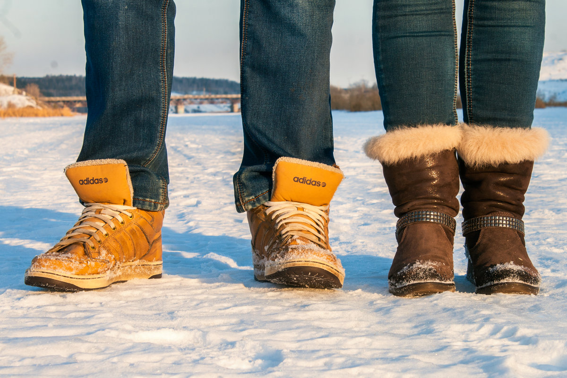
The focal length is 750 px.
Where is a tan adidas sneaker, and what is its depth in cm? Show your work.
Position in the image: (101, 234)
Edges: (72, 289), (127, 168)
Apparent size = sqrt((127 - 72)**2 + (289 - 168)**2) = 133 px
Real size ~ 21.0 cm
Distance from the camera = focal length * real size / apparent size = 750 * 21.0 / 133 = 118.4 cm
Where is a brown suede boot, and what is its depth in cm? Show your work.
Position in the image: (420, 205)
Edges: (419, 127), (424, 293)
Apparent size = sqrt((424 - 419)**2 + (293 - 127)**2) = 166 px
Real size ~ 25.7 cm
Distance from the camera = focal length * real size / apparent size = 750 * 25.7 / 166 = 116.1 cm
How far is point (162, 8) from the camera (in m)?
1.229
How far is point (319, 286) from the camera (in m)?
1.137
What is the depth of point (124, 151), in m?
1.214
